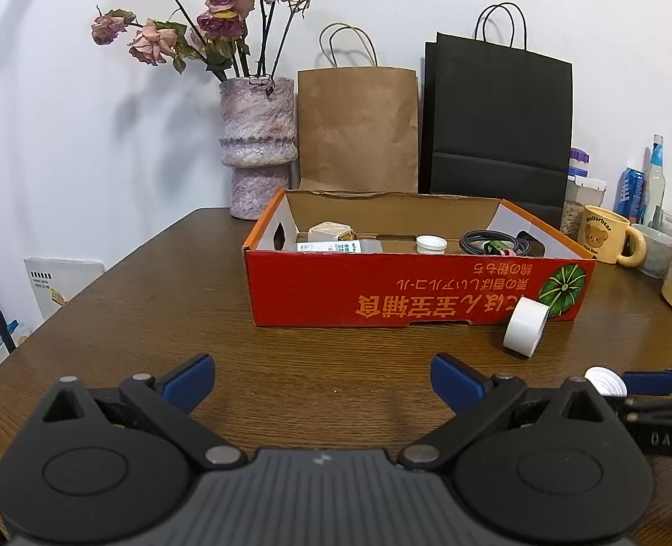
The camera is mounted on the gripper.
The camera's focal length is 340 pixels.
1. what depth is the spot at (366, 209) at
45.8 centimetres.
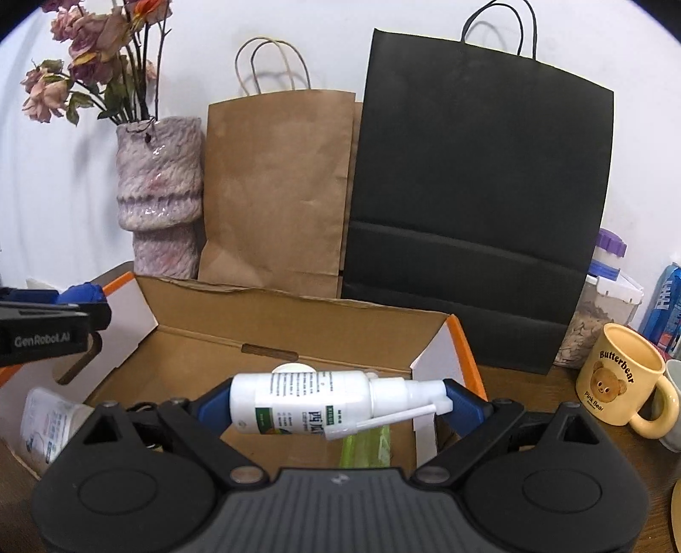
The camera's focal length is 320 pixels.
2. what depth is the spot at (588, 378) at
25.4 centimetres.
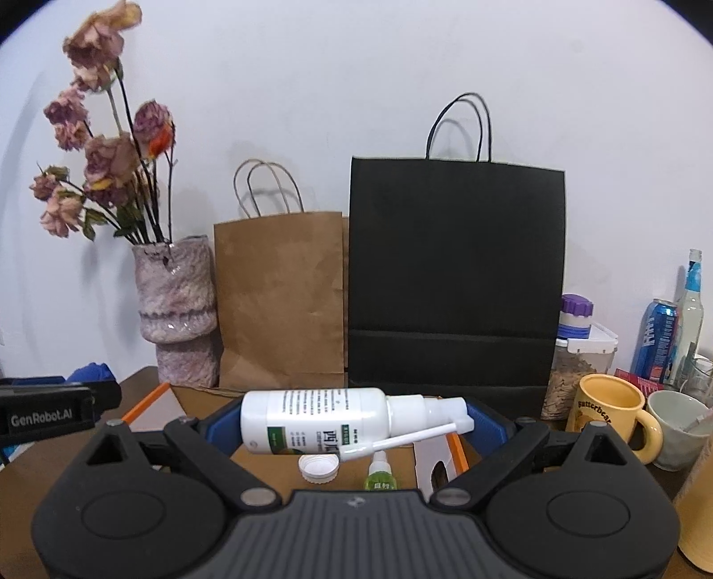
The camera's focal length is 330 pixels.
3. what depth is the spot at (498, 442) at
9.3 centimetres.
